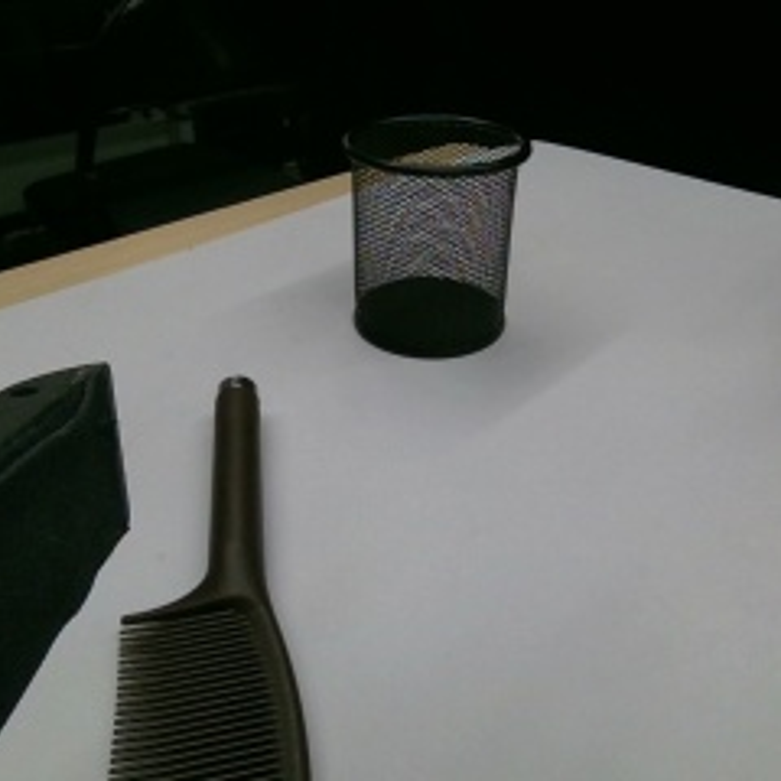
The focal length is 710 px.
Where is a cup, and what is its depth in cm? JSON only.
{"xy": [453, 229], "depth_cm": 32.3}
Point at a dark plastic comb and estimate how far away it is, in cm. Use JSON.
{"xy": [206, 707], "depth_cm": 19.3}
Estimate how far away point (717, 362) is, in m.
0.364
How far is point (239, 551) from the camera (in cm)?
23.3
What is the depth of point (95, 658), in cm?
21.4
